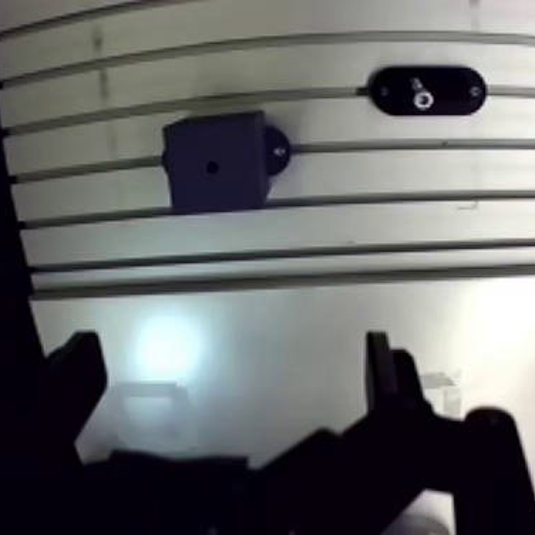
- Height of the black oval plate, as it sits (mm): 20
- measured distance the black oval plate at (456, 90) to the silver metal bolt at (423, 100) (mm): 46
